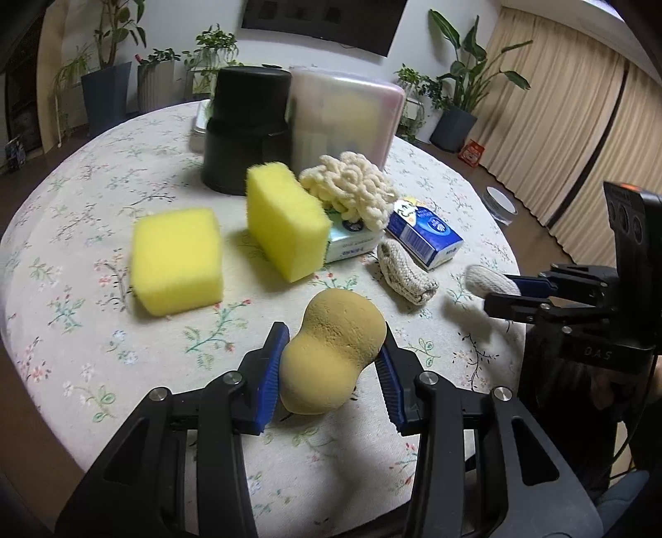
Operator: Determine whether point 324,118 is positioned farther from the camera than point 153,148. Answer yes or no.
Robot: no
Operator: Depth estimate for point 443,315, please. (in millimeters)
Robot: 181 mm from the camera.
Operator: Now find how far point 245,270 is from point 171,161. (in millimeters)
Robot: About 189 mm, straight-line.
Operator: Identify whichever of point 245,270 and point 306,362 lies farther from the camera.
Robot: Point 245,270 lies farther out.
